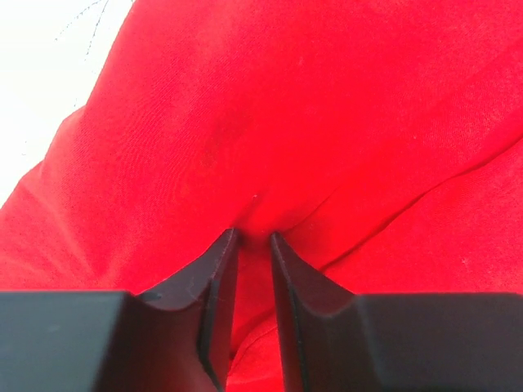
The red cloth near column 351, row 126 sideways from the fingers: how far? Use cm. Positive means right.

3.7

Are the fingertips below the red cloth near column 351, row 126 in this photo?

yes

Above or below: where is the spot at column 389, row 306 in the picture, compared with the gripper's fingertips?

below

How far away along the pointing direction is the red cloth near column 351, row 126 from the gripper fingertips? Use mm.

13

